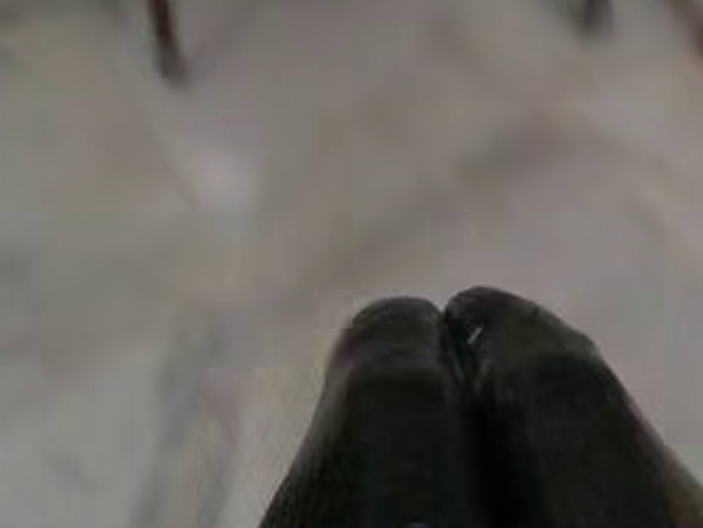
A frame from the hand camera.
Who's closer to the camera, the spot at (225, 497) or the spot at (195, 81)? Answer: The spot at (225, 497)
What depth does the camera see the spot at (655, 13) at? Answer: 869 mm
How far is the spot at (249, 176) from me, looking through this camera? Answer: 902 mm
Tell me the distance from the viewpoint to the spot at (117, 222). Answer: 923 mm
